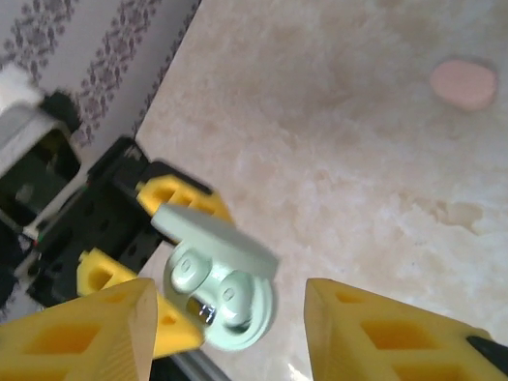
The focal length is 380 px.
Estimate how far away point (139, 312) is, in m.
0.078
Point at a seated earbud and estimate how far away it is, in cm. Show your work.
Pixel: (193, 269)
Opposite edges: (176, 264), (202, 281)
Span in the image = sqrt((202 - 176)^2 + (281 - 264)^2) = 31 px
True span: about 1.4 cm
Distance from the camera = focal length * true span / span in the image = 380 * 1.4 / 31 = 17.2 cm
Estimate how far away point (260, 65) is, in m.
0.567
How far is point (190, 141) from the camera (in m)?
0.607
